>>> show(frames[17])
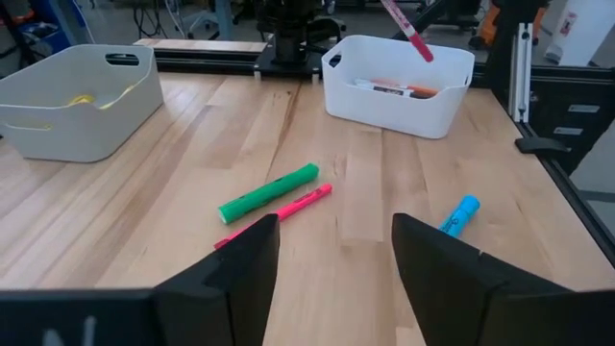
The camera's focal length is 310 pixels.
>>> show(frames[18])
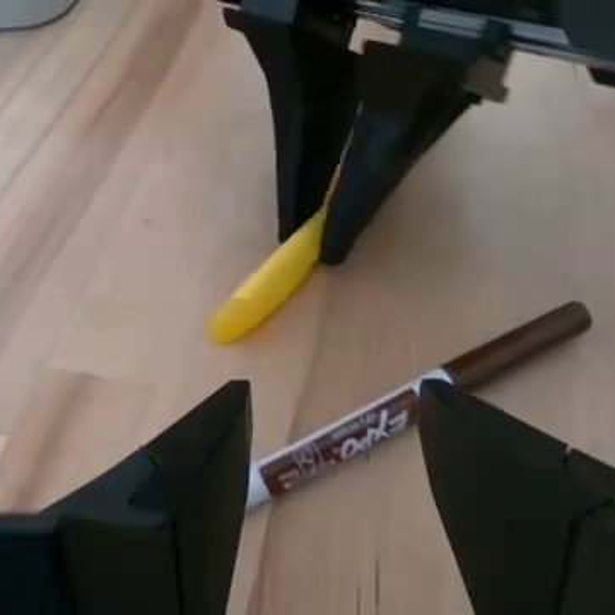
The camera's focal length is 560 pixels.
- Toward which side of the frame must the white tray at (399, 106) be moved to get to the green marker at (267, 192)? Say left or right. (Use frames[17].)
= left
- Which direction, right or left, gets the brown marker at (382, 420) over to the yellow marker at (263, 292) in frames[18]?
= left
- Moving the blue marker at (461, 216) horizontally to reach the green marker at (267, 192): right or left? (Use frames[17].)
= left
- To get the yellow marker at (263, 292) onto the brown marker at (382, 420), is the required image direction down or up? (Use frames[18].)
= down
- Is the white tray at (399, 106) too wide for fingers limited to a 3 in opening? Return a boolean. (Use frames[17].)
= True
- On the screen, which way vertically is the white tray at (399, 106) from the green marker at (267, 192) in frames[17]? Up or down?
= up
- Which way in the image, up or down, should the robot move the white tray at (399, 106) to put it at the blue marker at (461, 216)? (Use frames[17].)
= down
